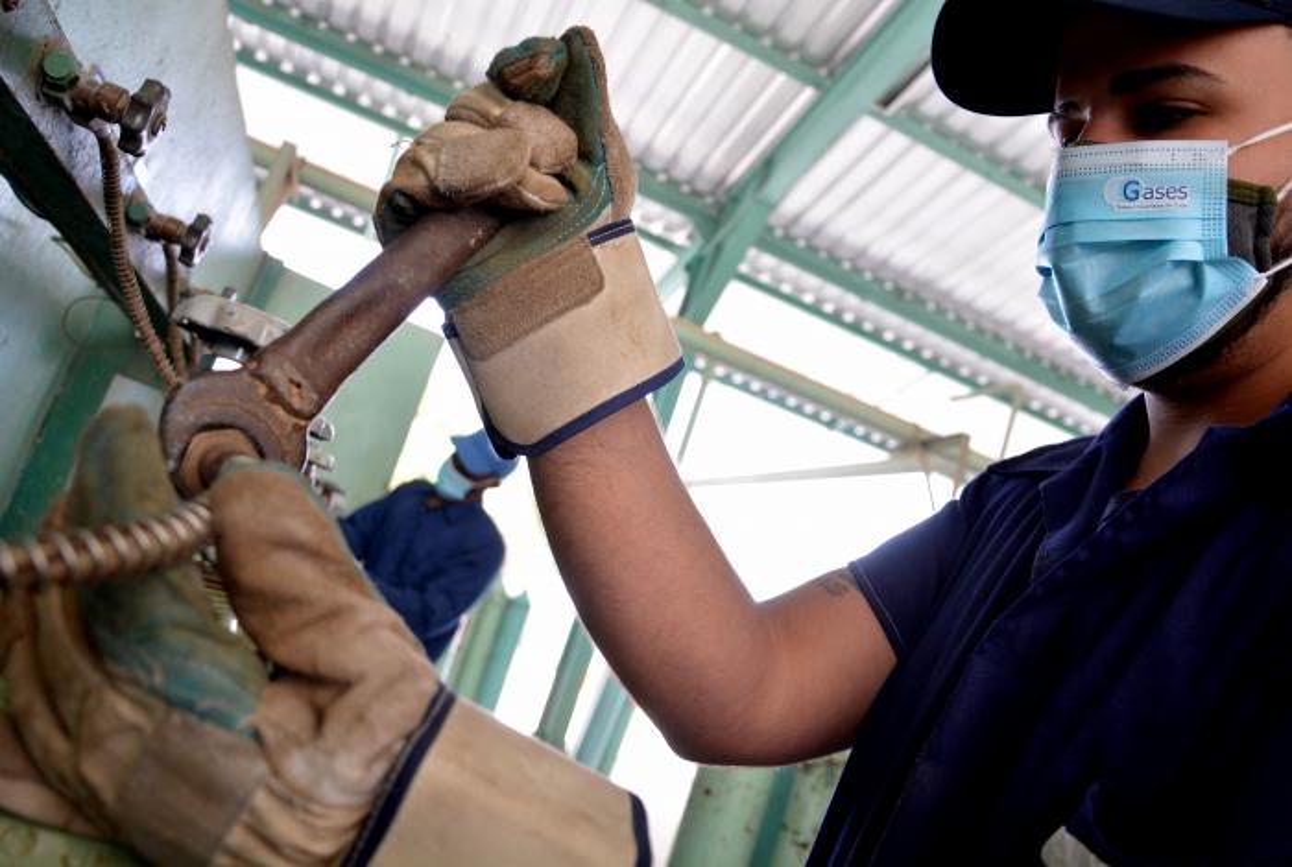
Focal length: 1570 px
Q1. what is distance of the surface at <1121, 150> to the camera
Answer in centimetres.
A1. Approx. 89.3 cm

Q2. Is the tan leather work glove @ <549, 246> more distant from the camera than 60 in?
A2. No

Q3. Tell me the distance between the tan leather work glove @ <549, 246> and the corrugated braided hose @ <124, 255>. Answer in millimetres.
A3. Approx. 340 mm

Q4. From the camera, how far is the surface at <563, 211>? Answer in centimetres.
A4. Approx. 82.6 cm

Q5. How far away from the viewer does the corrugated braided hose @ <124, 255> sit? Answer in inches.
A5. Approx. 39.7 in

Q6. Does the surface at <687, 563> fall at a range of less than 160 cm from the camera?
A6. Yes

